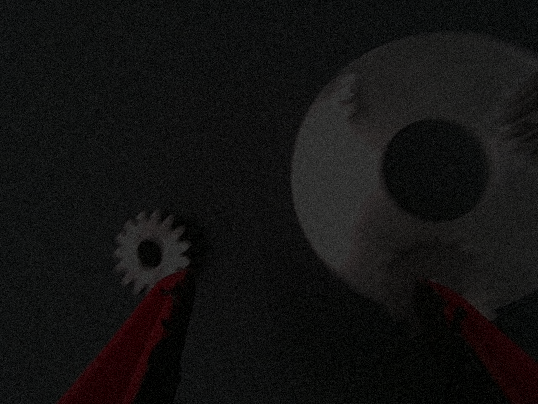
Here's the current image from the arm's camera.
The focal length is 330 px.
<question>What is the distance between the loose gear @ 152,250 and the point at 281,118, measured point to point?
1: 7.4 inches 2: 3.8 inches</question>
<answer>2: 3.8 inches</answer>
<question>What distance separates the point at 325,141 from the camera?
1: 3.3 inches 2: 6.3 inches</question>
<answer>2: 6.3 inches</answer>
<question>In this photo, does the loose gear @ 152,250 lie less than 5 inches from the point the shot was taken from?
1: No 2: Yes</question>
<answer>1: No</answer>
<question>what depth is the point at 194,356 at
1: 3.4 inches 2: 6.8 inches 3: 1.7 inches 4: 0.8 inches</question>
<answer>2: 6.8 inches</answer>
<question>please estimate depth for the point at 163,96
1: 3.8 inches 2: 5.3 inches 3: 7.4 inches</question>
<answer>3: 7.4 inches</answer>
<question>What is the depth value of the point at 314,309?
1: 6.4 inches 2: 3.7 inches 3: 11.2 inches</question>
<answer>1: 6.4 inches</answer>
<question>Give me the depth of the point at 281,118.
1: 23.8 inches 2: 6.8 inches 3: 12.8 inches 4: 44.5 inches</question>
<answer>2: 6.8 inches</answer>
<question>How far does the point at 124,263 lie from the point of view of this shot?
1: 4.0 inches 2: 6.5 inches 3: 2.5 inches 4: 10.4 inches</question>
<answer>2: 6.5 inches</answer>
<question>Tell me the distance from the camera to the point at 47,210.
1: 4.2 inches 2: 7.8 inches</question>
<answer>2: 7.8 inches</answer>
